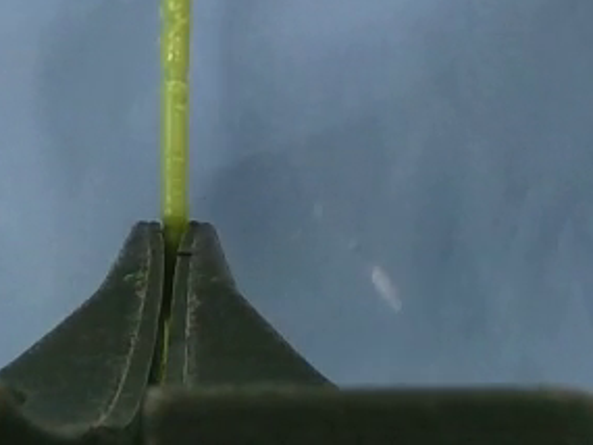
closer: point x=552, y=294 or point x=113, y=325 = point x=113, y=325
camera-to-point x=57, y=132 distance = 17.2 cm
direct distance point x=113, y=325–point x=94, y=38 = 8.9 cm
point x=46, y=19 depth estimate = 16.5 cm
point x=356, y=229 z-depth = 17.9 cm
